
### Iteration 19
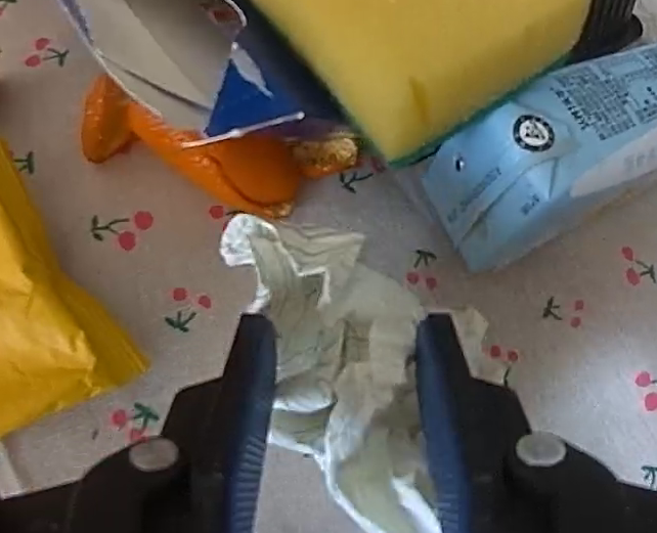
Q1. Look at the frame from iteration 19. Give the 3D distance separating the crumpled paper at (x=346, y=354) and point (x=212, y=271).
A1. around 2.4 in

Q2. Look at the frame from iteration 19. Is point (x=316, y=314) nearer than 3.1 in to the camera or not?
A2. nope


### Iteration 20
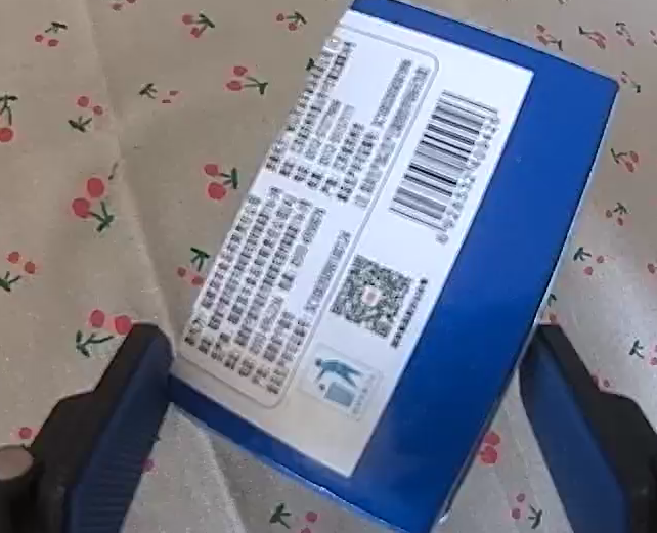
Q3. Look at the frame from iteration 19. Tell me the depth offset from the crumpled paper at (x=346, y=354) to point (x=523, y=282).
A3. around 2.5 in

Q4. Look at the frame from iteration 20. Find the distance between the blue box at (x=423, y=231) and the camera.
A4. around 4.0 in

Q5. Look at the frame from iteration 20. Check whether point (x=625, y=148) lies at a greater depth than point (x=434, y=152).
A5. yep

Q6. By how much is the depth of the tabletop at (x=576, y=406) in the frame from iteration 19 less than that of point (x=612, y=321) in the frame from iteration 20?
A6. 1.9 in

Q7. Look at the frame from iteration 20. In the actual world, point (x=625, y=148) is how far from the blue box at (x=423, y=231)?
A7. around 8.1 in

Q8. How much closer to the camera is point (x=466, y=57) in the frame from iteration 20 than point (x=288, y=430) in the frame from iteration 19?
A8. 1.2 in

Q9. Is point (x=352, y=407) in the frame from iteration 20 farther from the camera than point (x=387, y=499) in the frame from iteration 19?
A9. nope

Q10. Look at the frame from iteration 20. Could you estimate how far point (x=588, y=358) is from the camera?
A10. around 9.0 in

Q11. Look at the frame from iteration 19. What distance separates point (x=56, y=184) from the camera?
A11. around 6.9 in

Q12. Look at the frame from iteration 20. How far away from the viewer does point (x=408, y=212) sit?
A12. around 4.1 in

